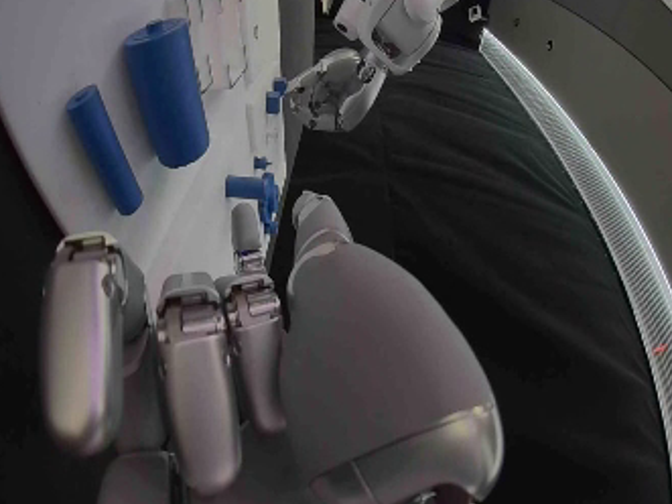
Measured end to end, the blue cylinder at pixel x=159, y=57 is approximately 6.5 cm.
